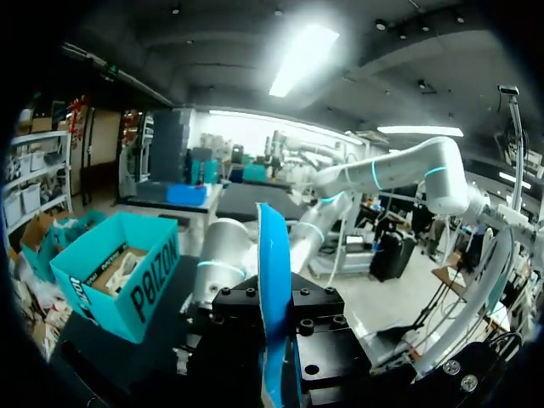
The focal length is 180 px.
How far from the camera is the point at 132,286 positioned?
265 millimetres

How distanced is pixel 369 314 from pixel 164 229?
5.766 feet

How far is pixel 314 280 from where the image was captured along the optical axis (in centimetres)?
178.1

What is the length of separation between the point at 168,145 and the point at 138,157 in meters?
2.543

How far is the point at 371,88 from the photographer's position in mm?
2540

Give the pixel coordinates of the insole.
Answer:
(274,281)

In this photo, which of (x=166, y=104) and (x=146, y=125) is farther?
(x=166, y=104)

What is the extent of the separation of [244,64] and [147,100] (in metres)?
2.955

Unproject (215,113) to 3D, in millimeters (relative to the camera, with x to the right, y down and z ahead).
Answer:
(-1771, -2742, 4420)

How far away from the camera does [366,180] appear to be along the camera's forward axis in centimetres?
48.2

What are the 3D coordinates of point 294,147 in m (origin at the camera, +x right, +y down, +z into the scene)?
(0.127, -0.451, 1.262)

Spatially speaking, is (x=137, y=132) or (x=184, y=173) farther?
(x=137, y=132)

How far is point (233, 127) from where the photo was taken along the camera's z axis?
4637 millimetres

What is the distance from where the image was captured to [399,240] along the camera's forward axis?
1.699 metres

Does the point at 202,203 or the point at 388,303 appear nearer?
the point at 202,203

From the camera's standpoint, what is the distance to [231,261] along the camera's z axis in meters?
0.327

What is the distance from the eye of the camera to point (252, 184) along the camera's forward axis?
262.9 centimetres

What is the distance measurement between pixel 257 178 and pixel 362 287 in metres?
2.230
